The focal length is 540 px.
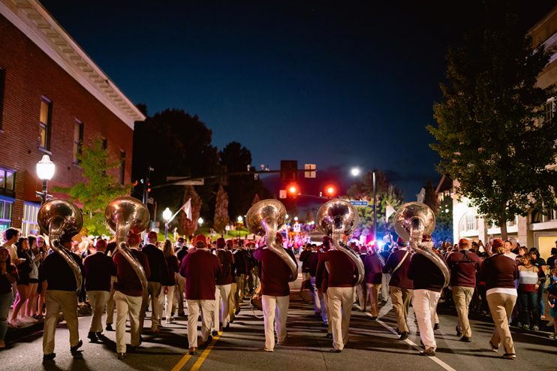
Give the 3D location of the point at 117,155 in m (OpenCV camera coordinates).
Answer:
(-8.93, -1.64, 29.68)

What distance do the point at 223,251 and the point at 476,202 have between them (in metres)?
14.4

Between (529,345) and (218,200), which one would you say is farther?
(218,200)

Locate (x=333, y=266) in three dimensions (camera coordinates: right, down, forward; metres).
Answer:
(0.99, 1.45, 9.64)

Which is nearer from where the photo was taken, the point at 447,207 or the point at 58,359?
the point at 58,359

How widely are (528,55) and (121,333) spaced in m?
20.1

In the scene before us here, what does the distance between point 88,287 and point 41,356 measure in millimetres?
1600

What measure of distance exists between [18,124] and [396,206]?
171ft

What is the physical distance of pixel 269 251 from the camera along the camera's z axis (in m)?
9.78

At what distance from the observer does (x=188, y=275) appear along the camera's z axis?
9502 millimetres

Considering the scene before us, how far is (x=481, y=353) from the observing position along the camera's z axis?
31.2 feet

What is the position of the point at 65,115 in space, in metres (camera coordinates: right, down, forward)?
(-9.37, -3.09, 23.53)

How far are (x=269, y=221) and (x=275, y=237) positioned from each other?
39cm

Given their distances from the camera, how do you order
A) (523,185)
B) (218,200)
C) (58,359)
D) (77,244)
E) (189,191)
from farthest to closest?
(218,200), (189,191), (523,185), (77,244), (58,359)

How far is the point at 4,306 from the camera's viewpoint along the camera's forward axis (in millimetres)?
9256

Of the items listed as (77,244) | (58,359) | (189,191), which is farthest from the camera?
(189,191)

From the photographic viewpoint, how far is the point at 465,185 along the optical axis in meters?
22.8

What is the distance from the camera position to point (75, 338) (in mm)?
8908

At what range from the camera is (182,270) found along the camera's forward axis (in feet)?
31.5

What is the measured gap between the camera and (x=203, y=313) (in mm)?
9566

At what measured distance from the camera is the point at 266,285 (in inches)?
373

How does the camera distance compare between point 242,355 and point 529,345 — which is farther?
point 529,345

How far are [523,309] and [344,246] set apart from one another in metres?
5.96
